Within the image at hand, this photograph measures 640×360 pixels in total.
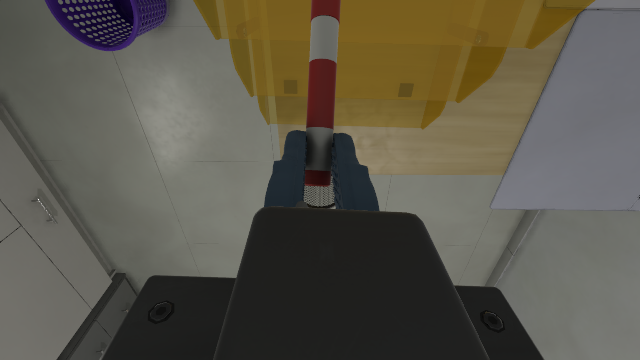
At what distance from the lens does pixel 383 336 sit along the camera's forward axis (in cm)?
3.2

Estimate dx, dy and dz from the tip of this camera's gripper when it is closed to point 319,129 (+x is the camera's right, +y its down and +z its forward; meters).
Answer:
(0.000, -0.007, -0.011)

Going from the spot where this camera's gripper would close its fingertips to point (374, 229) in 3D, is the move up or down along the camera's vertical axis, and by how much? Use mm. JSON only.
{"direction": "down", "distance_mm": 30}

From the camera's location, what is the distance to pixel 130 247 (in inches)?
70.11

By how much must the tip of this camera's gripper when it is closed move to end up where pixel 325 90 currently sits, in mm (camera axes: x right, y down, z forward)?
(4, -29, -11)

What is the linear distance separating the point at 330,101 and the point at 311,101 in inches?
0.42

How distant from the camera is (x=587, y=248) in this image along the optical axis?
47.87 inches

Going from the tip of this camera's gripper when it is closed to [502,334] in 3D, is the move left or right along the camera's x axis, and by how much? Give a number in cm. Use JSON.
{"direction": "right", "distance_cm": 3.7}

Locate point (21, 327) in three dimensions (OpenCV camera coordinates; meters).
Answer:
(-1.378, 0.681, 1.291)

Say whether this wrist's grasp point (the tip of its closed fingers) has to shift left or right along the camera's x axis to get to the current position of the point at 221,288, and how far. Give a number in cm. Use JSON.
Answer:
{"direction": "left", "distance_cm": 2.1}

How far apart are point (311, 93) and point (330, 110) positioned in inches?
0.57

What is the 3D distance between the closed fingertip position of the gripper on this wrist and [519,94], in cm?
43.3

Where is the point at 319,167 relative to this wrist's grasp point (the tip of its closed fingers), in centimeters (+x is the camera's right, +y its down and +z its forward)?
(0.0, 1.4, -1.0)

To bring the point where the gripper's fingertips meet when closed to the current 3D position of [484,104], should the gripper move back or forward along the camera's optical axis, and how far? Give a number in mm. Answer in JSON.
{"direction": "forward", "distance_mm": 284}

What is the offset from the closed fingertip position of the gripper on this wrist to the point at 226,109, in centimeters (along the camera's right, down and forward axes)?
(-41.8, -29.4, 108.4)

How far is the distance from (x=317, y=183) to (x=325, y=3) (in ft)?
0.33

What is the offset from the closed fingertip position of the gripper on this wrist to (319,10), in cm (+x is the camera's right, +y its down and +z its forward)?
(0.0, -7.3, -1.2)

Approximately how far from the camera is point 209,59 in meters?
1.13

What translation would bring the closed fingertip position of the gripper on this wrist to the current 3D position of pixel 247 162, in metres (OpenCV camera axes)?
(-0.365, -0.067, 1.242)

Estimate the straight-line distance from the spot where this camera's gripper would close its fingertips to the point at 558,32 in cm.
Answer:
44.3
